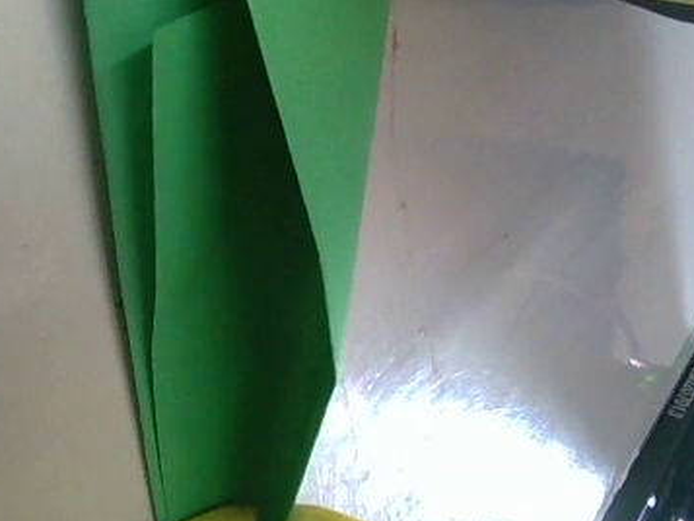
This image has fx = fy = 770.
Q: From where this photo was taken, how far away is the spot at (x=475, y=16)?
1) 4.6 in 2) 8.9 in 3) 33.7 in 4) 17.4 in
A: 1) 4.6 in
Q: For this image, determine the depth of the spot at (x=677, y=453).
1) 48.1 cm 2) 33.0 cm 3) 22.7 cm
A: 2) 33.0 cm
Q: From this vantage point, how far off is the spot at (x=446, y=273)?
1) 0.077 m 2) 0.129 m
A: 2) 0.129 m
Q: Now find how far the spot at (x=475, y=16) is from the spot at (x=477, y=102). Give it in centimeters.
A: 1.4 cm
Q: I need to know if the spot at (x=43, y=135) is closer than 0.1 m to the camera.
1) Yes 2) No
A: 1) Yes
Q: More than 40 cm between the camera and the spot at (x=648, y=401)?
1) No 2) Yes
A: 1) No
